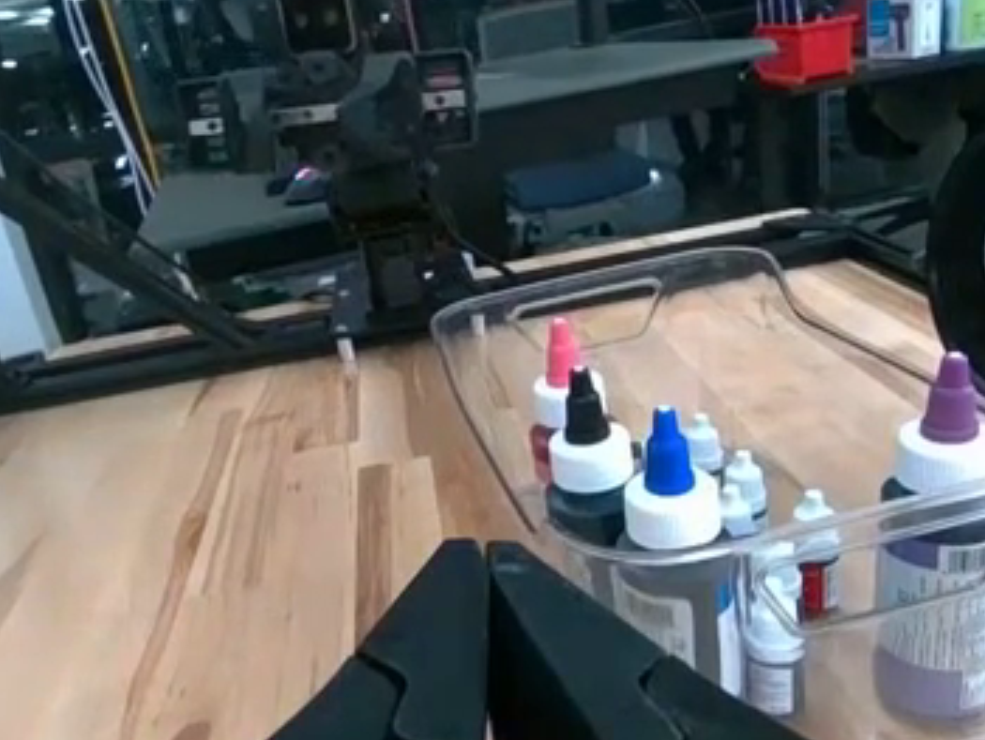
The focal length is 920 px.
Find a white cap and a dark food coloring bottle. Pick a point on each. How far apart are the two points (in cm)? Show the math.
White cap: pixel (674, 519), depth ≈ 26.4 cm
Dark food coloring bottle: pixel (941, 640), depth ≈ 27.2 cm
Difference across the image ≈ 9.1 cm
Depth difference = 27.2 - 26.4 = 0.8 cm
Straight-line distance = sqrt(difference across the image^2 + depth difference^2) = sqrt(9.1^2 + 0.8^2) = 9.1 cm
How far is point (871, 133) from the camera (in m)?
2.811
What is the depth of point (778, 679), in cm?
30.0
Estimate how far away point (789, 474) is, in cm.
45.8
